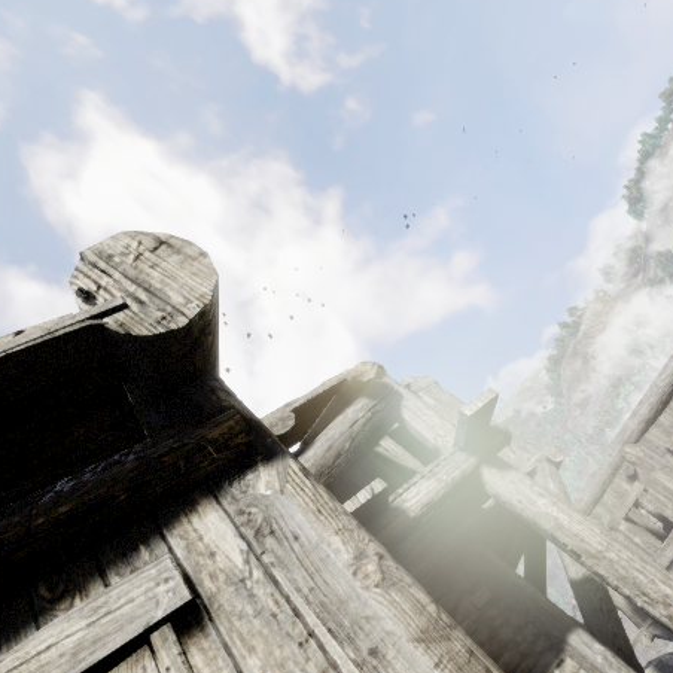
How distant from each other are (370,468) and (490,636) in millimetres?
2903

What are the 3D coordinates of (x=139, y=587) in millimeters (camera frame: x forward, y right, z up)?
(1654, -681, -884)

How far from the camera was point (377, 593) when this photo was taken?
1.52m

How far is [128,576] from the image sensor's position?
5.57ft

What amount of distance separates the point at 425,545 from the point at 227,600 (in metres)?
4.02

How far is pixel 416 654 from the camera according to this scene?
135 cm

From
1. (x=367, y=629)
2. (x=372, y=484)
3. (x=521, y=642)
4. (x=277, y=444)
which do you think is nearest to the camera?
(x=367, y=629)

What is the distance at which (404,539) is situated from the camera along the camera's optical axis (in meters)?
5.26

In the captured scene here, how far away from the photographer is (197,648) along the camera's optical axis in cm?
154

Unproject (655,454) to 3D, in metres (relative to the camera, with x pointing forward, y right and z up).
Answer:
(9.89, 7.25, -2.71)

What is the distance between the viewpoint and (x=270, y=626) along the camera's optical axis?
1.56 meters

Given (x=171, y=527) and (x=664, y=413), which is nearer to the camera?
(x=171, y=527)

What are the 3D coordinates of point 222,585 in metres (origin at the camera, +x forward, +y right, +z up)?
(1.70, -0.41, -0.92)

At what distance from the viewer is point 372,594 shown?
4.97 ft

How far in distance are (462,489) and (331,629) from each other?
4608 millimetres

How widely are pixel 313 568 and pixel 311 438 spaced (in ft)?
19.3

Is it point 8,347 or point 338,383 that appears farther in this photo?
point 338,383

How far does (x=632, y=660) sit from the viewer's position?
5058mm

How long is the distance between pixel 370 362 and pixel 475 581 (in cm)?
336

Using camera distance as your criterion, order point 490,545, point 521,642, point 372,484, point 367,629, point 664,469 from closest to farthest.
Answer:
point 367,629
point 372,484
point 521,642
point 490,545
point 664,469

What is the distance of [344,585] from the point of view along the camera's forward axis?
1.56 meters

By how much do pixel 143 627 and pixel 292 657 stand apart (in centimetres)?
49

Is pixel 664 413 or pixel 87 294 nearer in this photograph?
pixel 87 294
